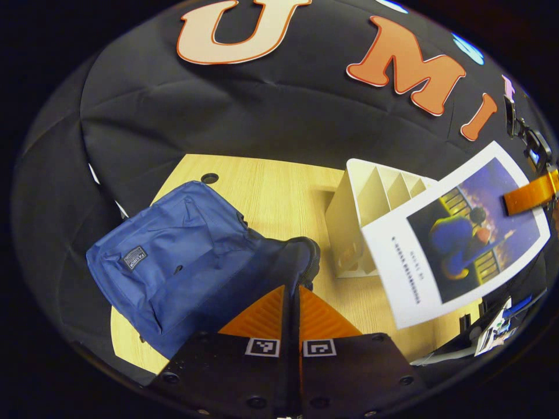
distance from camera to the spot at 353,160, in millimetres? 403
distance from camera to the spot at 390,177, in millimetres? 428
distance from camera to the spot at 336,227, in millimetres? 428
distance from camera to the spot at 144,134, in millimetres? 454
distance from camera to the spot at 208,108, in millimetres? 445
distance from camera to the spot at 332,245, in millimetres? 437
